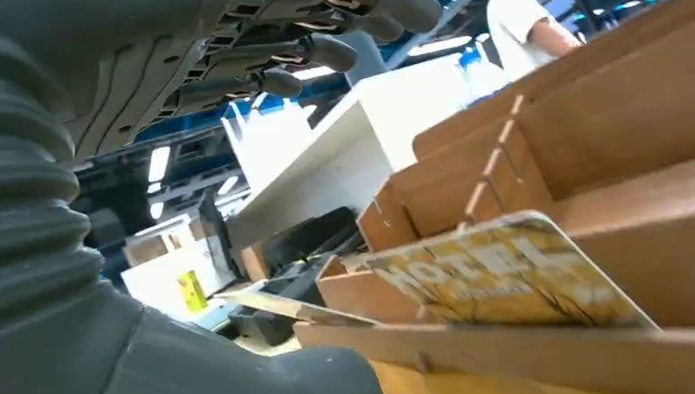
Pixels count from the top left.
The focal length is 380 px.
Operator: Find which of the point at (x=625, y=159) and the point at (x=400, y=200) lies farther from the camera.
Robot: The point at (x=400, y=200)
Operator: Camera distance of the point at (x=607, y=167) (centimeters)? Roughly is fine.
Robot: Roughly 17 centimetres
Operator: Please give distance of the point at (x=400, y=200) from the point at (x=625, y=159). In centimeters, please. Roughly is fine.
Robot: Roughly 14 centimetres
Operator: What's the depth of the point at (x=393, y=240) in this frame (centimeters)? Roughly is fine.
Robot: Roughly 26 centimetres
